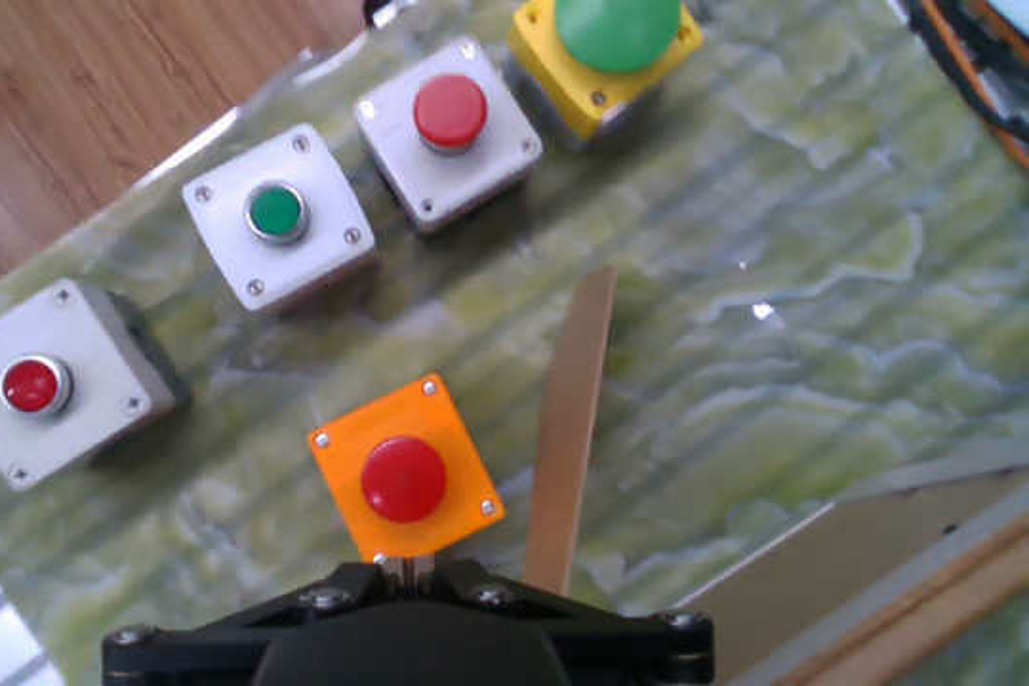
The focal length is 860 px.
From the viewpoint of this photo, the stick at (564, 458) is 39.8 centimeters away.
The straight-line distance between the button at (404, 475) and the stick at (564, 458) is 7.4 centimeters.
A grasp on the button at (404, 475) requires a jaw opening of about 3.9 centimeters.
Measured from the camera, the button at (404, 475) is 39.1 centimeters away.
